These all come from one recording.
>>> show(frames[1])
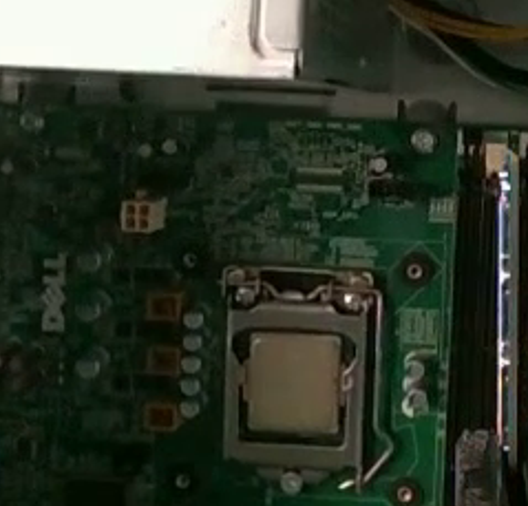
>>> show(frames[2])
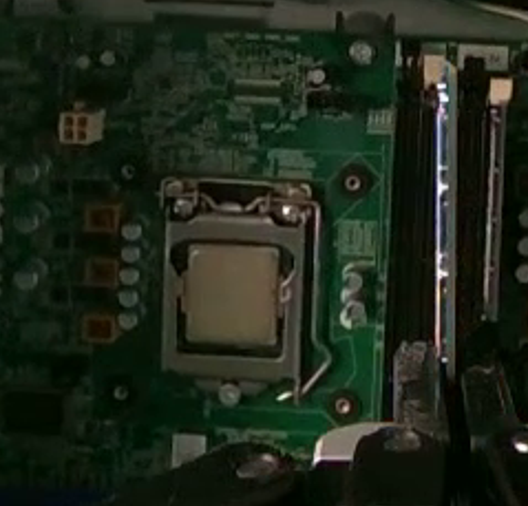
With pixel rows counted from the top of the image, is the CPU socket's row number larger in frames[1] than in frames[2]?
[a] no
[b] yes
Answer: b
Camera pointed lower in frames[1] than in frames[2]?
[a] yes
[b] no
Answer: b
